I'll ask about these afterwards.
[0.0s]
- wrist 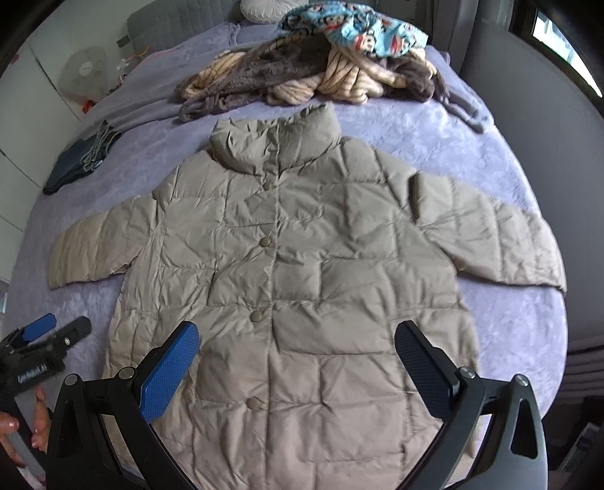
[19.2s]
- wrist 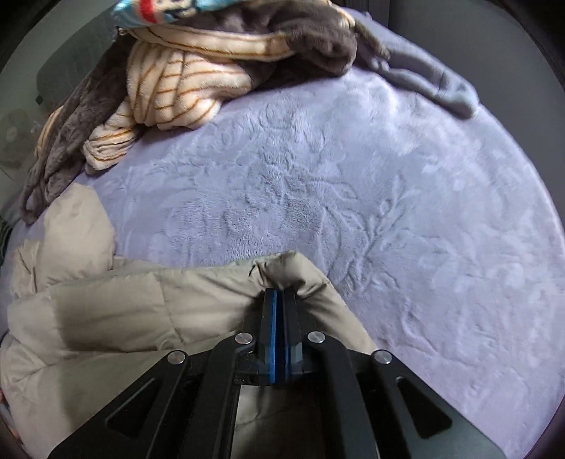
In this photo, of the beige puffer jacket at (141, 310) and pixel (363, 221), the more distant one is pixel (363, 221).
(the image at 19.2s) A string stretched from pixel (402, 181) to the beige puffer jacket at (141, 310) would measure 20 centimetres.
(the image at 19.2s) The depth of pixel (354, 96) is 18 centimetres.
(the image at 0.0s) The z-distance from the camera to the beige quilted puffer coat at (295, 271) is 28 centimetres.
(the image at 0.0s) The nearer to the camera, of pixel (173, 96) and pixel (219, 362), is pixel (219, 362).
